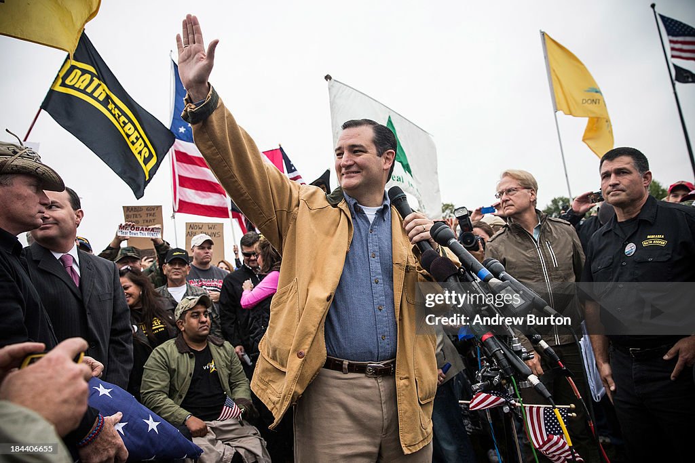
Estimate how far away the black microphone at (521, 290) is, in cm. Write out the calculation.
Edge pixels: (486, 259), (553, 316)
Real size across the view ≈ 39.3 cm
Size in the image = √((553 - 486)² + (316 - 259)²) = 88 px
Focal length ≈ 440 px
Distance from the camera = focal length × real size / size in the image = 440 × 39.3 / 88 = 196.5 cm
